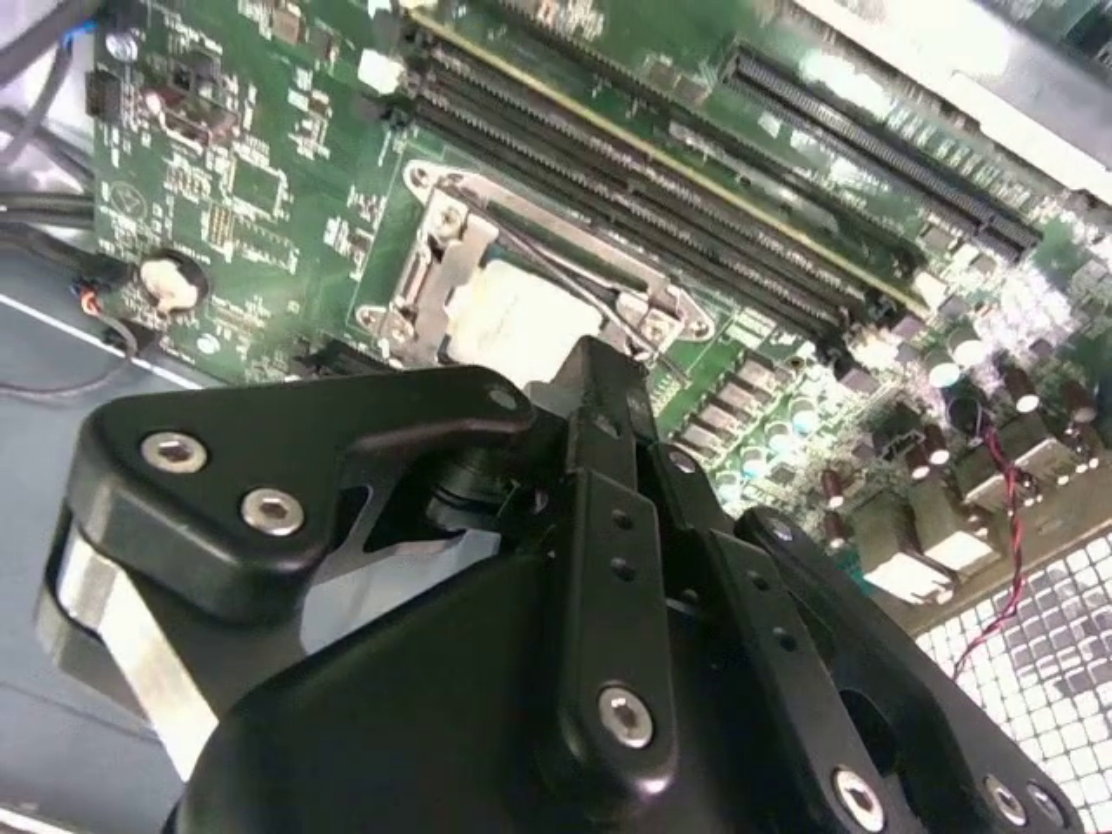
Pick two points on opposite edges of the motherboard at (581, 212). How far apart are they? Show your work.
True size ≈ 30.3 cm
Edges: (97, 56), (1096, 378)
Apparent size = √((1096 - 97)² + (378 - 56)²) = 1050 px
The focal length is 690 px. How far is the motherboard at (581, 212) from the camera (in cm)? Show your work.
Distance from the camera = focal length · true size / apparent size = 690 · 30.3 / 1050 = 19.9 cm
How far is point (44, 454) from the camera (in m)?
0.224
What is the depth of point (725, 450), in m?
0.245
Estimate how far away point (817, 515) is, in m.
0.257
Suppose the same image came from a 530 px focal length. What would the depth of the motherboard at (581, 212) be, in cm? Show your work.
Distance from the camera = focal length · true size / apparent size = 530 · 30.3 / 1050 = 15.3 cm
